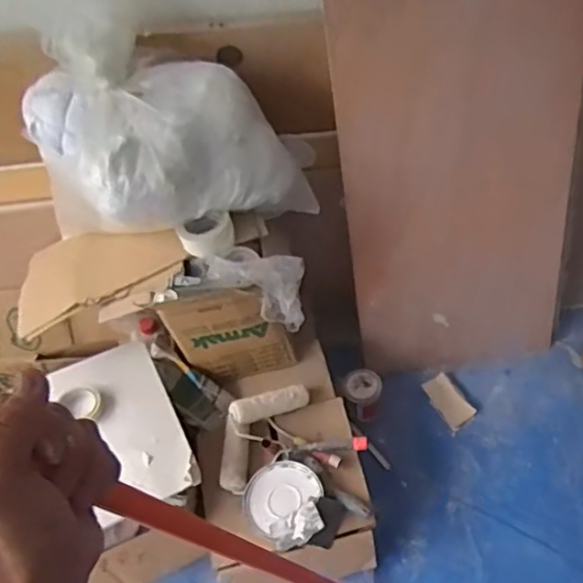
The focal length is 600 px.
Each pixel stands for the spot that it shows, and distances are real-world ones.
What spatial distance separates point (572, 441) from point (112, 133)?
1.302 meters

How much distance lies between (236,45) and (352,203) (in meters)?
0.408

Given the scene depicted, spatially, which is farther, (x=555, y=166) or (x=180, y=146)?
(x=555, y=166)

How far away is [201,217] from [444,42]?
2.133ft

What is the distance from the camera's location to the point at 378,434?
1.567 meters

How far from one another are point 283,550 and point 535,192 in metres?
1.045

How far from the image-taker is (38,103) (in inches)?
53.64

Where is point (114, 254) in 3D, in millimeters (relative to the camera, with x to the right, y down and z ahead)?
(-351, -64, 1358)

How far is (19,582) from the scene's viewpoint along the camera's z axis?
0.321 metres

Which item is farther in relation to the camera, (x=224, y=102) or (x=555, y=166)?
(x=555, y=166)

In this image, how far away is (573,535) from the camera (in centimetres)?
134.1

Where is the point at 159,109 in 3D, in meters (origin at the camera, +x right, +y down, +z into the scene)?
(-0.232, -0.328, 1.259)

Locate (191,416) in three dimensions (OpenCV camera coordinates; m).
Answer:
(-0.228, 0.304, 1.463)

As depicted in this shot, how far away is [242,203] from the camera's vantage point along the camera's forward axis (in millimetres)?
1343

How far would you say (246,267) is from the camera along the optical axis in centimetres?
128.0

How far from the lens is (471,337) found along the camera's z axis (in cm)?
162.1

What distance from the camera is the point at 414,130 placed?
145.1 centimetres

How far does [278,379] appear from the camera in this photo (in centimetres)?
155.7

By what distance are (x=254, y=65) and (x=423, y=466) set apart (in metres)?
1.038

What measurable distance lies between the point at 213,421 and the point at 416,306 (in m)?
0.609
